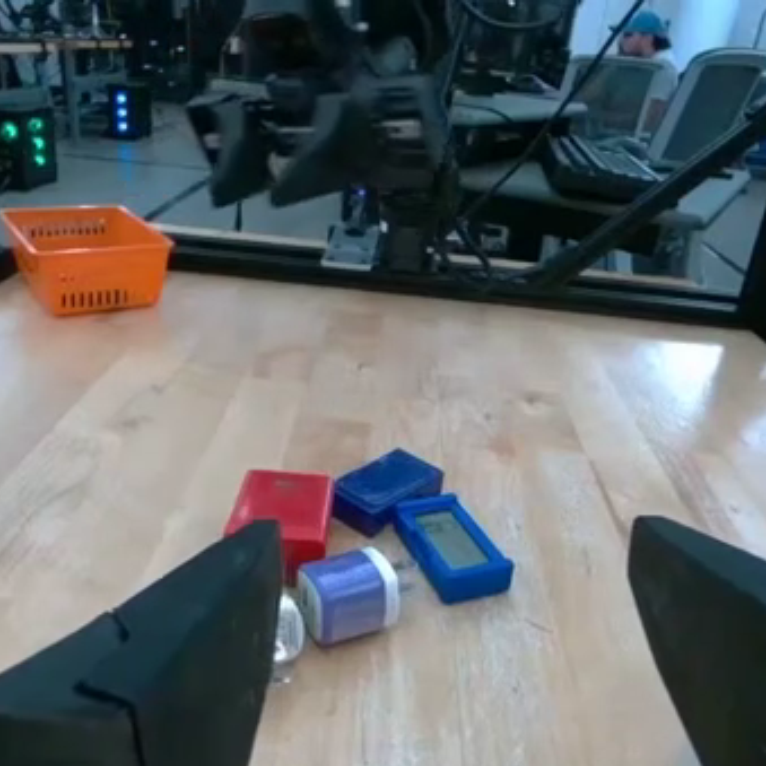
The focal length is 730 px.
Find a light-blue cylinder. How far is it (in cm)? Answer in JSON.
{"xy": [349, 590], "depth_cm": 30.0}
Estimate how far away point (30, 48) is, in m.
4.148
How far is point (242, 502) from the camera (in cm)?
34.5
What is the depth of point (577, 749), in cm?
27.2
